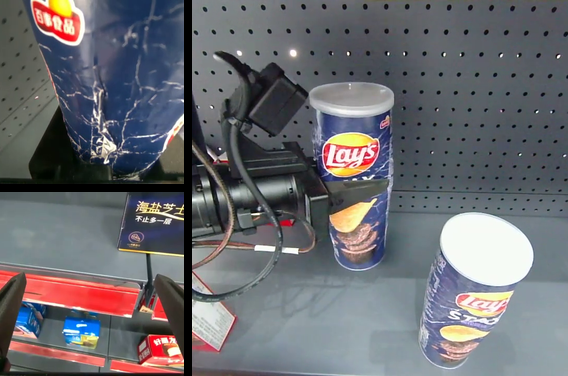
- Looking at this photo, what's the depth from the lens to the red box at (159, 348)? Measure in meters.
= 0.448
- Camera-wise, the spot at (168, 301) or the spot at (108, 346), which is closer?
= spot at (168, 301)
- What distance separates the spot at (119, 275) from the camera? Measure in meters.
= 0.198
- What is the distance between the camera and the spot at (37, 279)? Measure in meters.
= 0.201
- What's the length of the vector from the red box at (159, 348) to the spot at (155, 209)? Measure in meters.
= 0.385
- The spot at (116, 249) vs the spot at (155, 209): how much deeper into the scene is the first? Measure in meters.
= 0.051
